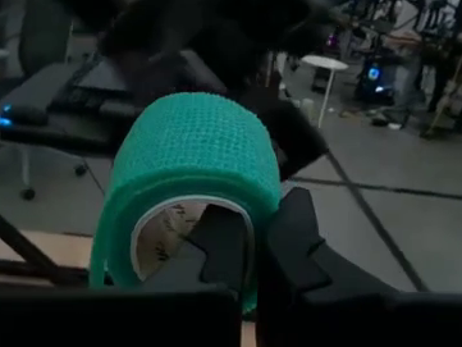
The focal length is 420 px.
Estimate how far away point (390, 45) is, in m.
4.41
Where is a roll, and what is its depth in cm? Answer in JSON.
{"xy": [193, 163], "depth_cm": 8.5}
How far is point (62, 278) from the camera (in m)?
0.71
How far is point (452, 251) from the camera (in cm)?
237.8
